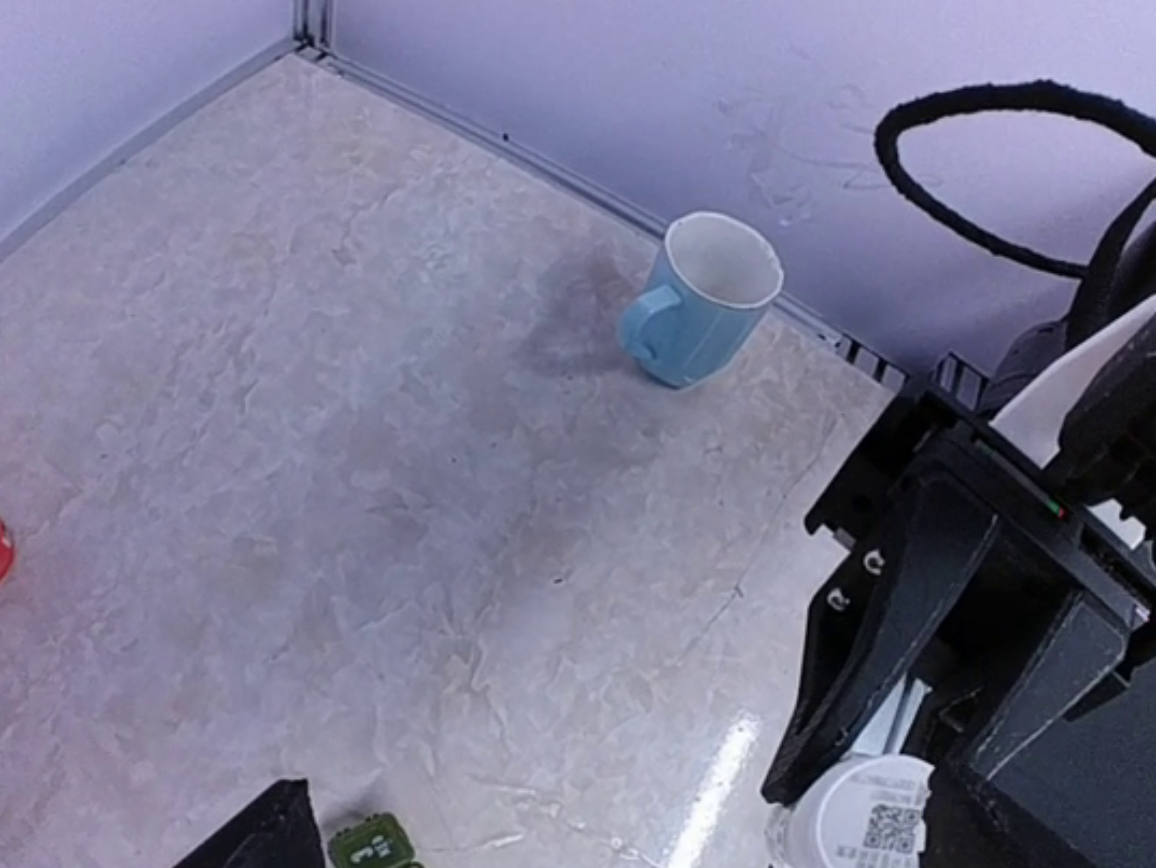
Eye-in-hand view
Suppose you skip the pale blue mug except when it is farther from the camera than the white pill bottle located at (853, 834). Do you skip the pale blue mug? No
Suppose scene points in front of the lens get negative z values. Which object's z is the minimum of the two, the white pill bottle located at (853, 834) or the pale blue mug? The pale blue mug
Taking the top-left corner as the origin, which would have the maximum y pixel coordinate, the white pill bottle located at (853, 834) or the pale blue mug? The white pill bottle
